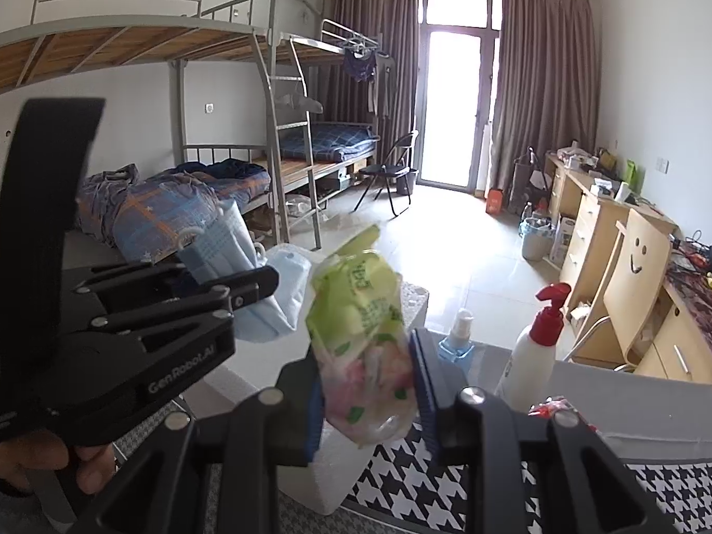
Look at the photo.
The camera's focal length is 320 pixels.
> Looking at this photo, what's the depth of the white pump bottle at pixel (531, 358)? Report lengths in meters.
It's roughly 0.24 meters from the lens.
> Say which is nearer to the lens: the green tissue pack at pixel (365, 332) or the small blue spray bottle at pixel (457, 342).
the green tissue pack
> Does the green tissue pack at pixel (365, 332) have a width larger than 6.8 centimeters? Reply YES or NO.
NO
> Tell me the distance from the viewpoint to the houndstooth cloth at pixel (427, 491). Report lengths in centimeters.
Estimated at 24 centimeters.
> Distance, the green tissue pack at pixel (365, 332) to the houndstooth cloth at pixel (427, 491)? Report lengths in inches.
Around 10 inches, point to point.
